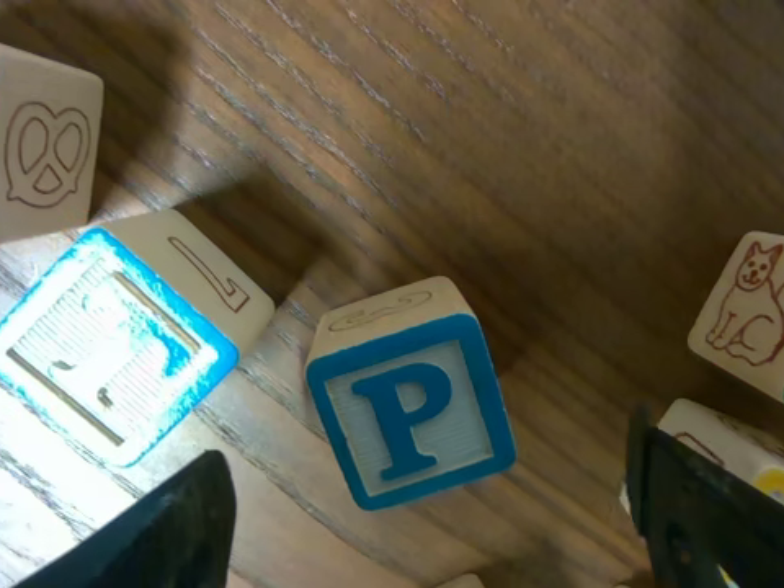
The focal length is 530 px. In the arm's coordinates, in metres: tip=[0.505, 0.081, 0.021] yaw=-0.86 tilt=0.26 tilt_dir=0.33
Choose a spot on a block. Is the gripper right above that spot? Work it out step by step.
Block: pixel (402, 383)
Spot straight below the gripper: (416, 486)
Gap right in the image ≈ -0.003 m
Gap up in the image ≈ 0.021 m
Image right, in the arm's axes = (cos(yaw), sin(yaw)) = (cos(-0.86), sin(-0.86)) = (0.652, -0.758)
Image up, in the arm's axes = (-sin(yaw), cos(yaw)) = (0.758, 0.652)
Move = gap right * image right + gap up * image up = -0.003 * (0.652, -0.758) + 0.021 * (0.758, 0.652) = (0.014, 0.016) m
New position = tip + move = (0.505, 0.081) + (0.014, 0.016) = (0.519, 0.097) m
Distance to move = sqrt(0.014^2 + 0.016^2) = 0.021 m
Lined up (within 0.02 m)? 0.021 >= 0.02, so no
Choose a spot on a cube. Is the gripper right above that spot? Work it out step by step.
Cube: pixel (134, 325)
Spot straight below the gripper: (416, 486)
Gap right in the image ≈ -0.044 m
Gap up in the image ≈ 0.031 m
Image right, in the arm's axes = (cos(yaw), sin(yaw)) = (cos(-0.86), sin(-0.86)) = (0.652, -0.758)
Image up, in the arm's axes = (-sin(yaw), cos(yaw)) = (0.758, 0.652)
Move = gap right * image right + gap up * image up = -0.044 * (0.652, -0.758) + 0.031 * (0.758, 0.652) = (-0.005, 0.054) m
New position = tip + move = (0.505, 0.081) + (-0.005, 0.054) = (0.500, 0.135) m
Distance to move = sqrt((-0.005)^2 + 0.054^2) = 0.054 m
Lined up (within 0.02 m)? 0.054 >= 0.02, so no
